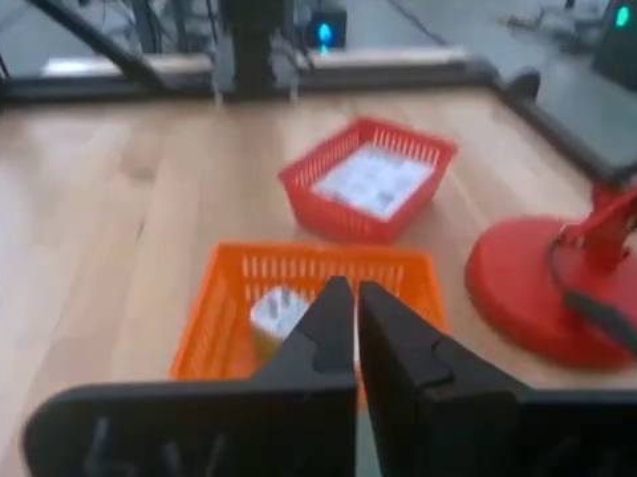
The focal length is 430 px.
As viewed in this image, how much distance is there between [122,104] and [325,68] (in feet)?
1.033

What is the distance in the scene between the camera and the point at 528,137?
0.568 m

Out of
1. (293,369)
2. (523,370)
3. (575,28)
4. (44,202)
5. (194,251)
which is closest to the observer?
(293,369)

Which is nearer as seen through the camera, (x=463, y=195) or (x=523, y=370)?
(x=523, y=370)

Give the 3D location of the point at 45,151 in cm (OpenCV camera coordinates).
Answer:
(-32.6, -10.4, 51.8)

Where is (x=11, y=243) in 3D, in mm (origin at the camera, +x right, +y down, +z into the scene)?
(-279, 4, 394)

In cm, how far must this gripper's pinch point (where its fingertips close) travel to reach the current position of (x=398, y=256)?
20.5

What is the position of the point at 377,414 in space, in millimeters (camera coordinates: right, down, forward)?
(12, 35, 85)

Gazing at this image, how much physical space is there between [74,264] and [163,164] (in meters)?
0.168

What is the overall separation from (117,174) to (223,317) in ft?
0.878

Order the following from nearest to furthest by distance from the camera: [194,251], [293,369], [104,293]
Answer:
[293,369] < [104,293] < [194,251]

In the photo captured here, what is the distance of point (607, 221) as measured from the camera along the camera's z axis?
0.305 metres

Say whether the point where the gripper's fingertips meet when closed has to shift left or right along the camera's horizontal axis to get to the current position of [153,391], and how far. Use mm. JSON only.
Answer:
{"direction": "left", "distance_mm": 26}

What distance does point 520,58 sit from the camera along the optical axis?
11.235ft

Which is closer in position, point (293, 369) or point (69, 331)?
point (293, 369)

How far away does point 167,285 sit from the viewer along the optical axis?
35.9 cm

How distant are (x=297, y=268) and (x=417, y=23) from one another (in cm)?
408.7

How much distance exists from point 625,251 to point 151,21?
1.977 metres

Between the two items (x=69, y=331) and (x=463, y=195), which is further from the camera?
(x=463, y=195)

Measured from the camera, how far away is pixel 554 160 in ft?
1.721

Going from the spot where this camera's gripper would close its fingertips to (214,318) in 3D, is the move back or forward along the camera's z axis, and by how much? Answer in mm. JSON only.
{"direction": "forward", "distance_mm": 181}

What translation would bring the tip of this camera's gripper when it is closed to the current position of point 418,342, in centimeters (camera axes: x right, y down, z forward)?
(0.5, -0.1, -3.5)

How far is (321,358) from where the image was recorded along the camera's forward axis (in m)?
0.067

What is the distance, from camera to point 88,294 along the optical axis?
350 millimetres

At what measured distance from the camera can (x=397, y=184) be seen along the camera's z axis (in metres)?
0.414

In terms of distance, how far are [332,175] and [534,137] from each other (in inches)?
12.49

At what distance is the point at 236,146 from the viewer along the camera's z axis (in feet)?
1.757
